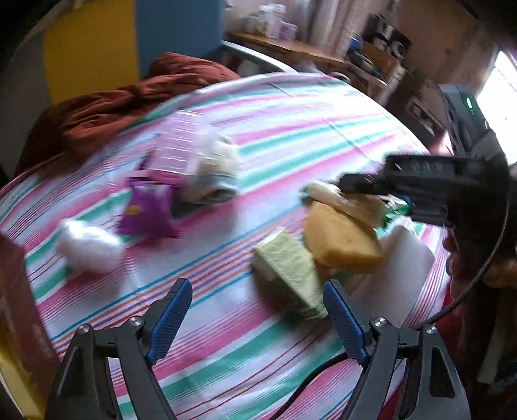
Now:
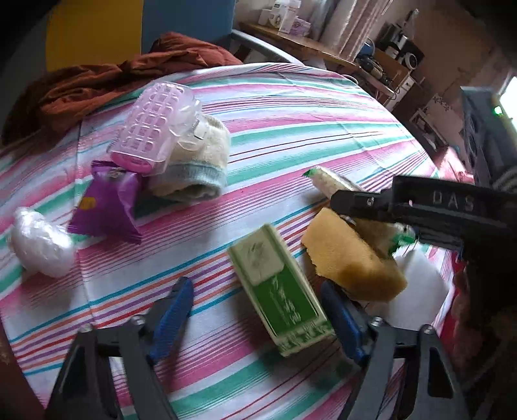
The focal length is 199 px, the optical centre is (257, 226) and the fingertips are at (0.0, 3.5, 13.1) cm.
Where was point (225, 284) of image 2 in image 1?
[246, 264]
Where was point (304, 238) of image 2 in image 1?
[304, 228]
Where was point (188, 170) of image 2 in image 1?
[210, 179]
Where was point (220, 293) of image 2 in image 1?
[242, 271]
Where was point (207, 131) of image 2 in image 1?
[222, 148]
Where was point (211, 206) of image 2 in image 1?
[230, 205]
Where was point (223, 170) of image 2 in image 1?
[237, 177]
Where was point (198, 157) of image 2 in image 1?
[217, 169]
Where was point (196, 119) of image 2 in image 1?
[213, 140]
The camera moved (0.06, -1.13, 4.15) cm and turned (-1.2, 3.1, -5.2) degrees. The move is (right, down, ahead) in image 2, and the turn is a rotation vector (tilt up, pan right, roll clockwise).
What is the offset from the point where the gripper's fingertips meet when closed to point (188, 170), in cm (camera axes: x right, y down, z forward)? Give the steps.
Match in image 1: (210, 179)
Lens distortion: too large to triangulate
Estimated depth ≈ 11.8 cm
Right of the camera ≈ -4.4 cm
Down from the camera ≈ -3.6 cm
From the fingertips = (right, down, depth) - fingertips = (-4.4, -3.6, 11.8) - (0.0, 3.5, 13.1) = (-4.4, -7.1, -1.3) cm
Between the fingers? no
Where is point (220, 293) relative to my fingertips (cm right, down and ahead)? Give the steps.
Match in image 1: (242, 271)
Lens distortion: too large to triangulate
Estimated depth ≈ 12.2 cm
Right of the camera ≈ -2.4 cm
Down from the camera ≈ 4.3 cm
From the fingertips = (right, down, depth) - fingertips = (-2.4, 4.3, 12.2) - (0.0, 3.5, 13.1) = (-2.4, 0.8, -0.9) cm
Between the fingers? maybe
